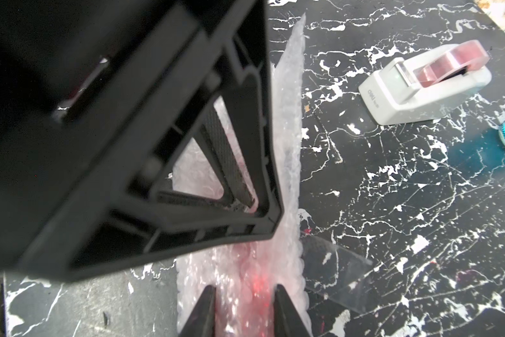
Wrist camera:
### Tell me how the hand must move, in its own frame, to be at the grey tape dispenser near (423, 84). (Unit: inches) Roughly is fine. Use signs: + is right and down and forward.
7, -3, 6

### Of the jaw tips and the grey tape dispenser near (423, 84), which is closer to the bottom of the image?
the jaw tips

